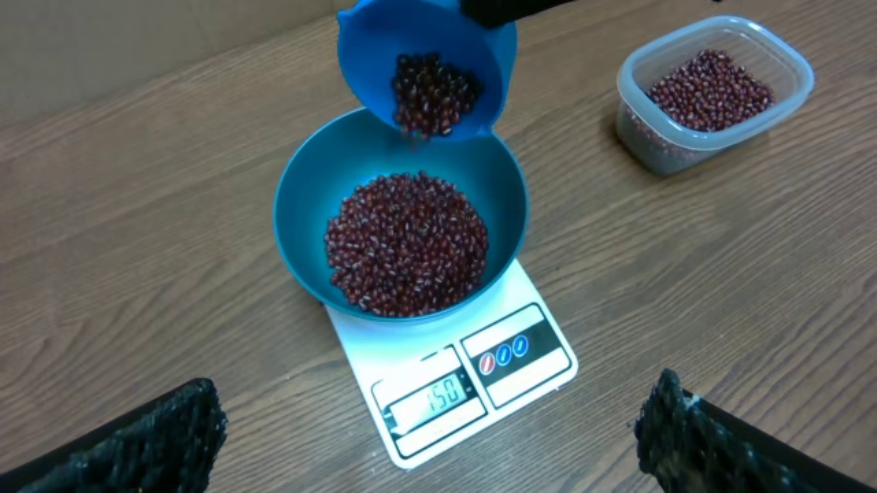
> Measure how far the tilted small blue plastic scoop near (373, 58) is from the gripper's fingertips. Measure in meters.
0.191 m.
> i need the depth for the round deep blue bowl near (296, 206)
Measure in meters.
0.315 m.
> how far is the round deep blue bowl near (296, 206) off the gripper centerline, left or right? Measure in meters.
0.101 m to the left.
